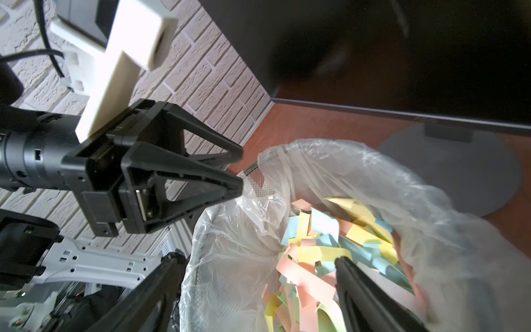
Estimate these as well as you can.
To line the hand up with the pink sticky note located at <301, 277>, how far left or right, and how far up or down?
Right: 2.0 inches, down: 4.8 inches
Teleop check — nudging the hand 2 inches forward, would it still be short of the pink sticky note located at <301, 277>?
Yes
